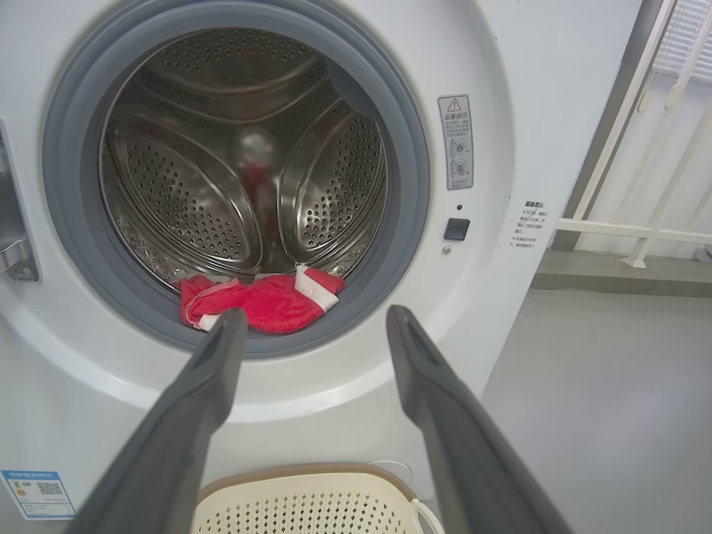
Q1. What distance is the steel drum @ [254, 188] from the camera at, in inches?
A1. 25.2 inches

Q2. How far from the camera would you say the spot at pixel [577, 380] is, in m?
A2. 0.926 metres

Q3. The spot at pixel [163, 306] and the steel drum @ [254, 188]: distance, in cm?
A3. 34.3 centimetres

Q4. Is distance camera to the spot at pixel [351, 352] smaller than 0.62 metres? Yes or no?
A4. yes

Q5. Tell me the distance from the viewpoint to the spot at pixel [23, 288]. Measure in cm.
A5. 28.1 centimetres

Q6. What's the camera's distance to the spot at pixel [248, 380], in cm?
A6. 39.2 centimetres

